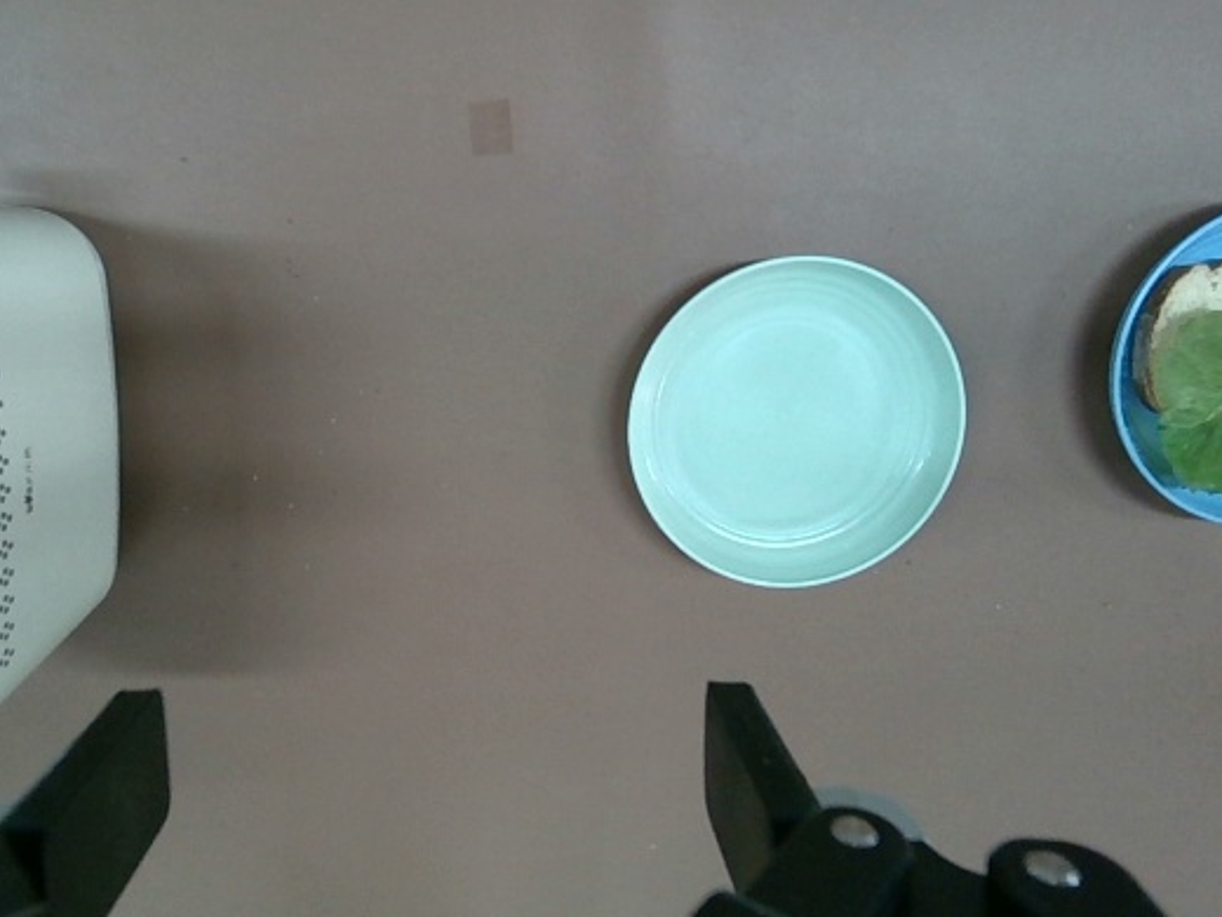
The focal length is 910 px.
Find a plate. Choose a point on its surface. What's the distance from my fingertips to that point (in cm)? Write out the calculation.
Where the fingertips would meet: at (441, 707), depth: about 16.4 cm
Plate: at (797, 422), depth: about 54.3 cm
Forward = object depth - fingertip depth = 54.3 - 16.4 = 37.9 cm
Right of the fingertips: about 18.9 cm
Down from the fingertips: about -2.7 cm
Distance = sqrt(forward^2 + right^2 + down^2) = sqrt(37.9^2 + 18.9^2 + (-2.7)^2) = 42.4 cm
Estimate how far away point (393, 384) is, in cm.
54.5
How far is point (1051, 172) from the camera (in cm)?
52.9
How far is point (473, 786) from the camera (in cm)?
58.9
